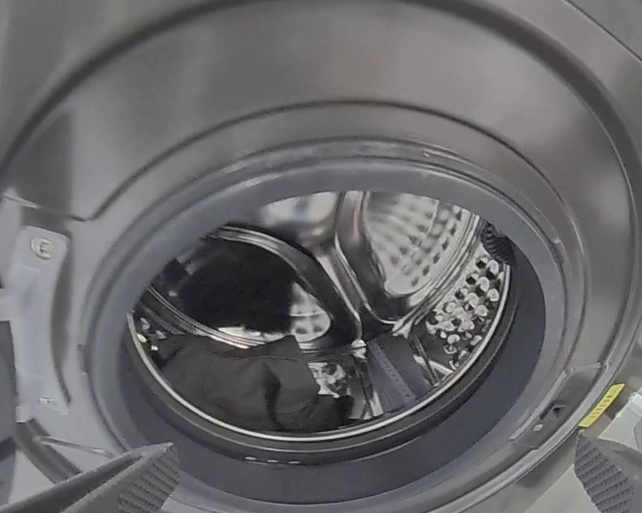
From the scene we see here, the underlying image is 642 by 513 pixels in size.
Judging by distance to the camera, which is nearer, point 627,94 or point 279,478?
point 627,94

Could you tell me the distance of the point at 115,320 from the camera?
0.697 feet

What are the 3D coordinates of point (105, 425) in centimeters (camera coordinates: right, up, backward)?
(-14.3, -11.1, -25.6)

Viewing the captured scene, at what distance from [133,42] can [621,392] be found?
0.441 meters

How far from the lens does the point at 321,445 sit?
393 millimetres

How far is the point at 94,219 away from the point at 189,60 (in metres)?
0.085

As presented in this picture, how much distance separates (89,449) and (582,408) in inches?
15.54

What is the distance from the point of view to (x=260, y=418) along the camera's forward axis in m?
0.407

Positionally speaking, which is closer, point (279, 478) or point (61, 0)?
point (61, 0)

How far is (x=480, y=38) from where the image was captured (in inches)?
6.29

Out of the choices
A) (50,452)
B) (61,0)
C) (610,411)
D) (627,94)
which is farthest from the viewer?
(610,411)

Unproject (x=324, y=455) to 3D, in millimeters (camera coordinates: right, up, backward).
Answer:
(0, -191, -385)

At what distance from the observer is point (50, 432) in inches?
10.04

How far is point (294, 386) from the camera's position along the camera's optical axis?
41.0 cm

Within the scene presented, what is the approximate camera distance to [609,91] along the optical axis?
17.3cm

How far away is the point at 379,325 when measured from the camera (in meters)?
0.628

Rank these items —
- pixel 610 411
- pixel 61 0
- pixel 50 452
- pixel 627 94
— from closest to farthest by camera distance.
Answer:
1. pixel 61 0
2. pixel 627 94
3. pixel 50 452
4. pixel 610 411

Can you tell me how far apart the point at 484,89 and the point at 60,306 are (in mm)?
235

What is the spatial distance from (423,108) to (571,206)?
11.2 cm

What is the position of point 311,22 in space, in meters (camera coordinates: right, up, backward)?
(-0.005, 0.091, -0.152)

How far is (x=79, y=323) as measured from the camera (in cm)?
21.1

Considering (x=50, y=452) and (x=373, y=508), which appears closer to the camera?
(x=50, y=452)

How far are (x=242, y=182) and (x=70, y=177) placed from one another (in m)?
0.078
